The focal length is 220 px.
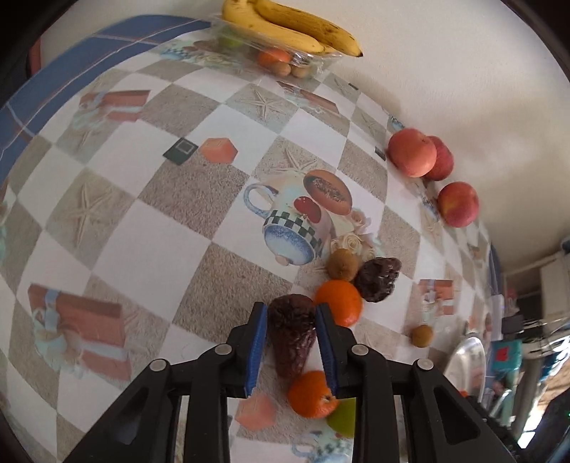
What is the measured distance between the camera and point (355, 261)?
0.526 ft

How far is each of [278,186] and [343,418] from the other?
18.3cm

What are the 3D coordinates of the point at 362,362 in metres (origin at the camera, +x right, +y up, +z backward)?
(0.027, -0.041, -0.069)

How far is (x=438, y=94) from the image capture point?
0.801ft

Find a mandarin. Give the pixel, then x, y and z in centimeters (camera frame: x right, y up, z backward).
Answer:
[338,303], at (3.3, -3.4, -13.6)

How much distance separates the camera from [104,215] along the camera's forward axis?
11.0 centimetres

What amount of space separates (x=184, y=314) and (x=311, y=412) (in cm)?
10.1

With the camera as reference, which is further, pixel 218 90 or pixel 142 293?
pixel 218 90

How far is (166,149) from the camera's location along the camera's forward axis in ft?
0.454

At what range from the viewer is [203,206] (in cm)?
14.3

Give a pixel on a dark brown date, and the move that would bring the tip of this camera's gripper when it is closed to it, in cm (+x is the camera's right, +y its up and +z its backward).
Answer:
[290, 335], offset (0.1, -1.1, 1.9)

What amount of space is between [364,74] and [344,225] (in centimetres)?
31.2

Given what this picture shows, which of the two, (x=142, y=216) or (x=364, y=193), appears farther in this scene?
(x=364, y=193)

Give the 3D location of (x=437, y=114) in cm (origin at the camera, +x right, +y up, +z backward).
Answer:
(27.7, 25.3, -27.6)

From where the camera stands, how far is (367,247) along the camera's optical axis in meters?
0.194

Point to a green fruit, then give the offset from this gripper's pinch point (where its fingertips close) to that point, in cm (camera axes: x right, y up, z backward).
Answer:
(344,417), offset (3.9, -8.1, 1.4)

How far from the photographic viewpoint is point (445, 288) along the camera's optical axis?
9.24 inches

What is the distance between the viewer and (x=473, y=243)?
34.7cm

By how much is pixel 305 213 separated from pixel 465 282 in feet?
0.972

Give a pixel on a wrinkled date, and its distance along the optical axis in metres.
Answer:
(378,283), 0.152 metres

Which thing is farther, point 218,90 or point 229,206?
point 218,90
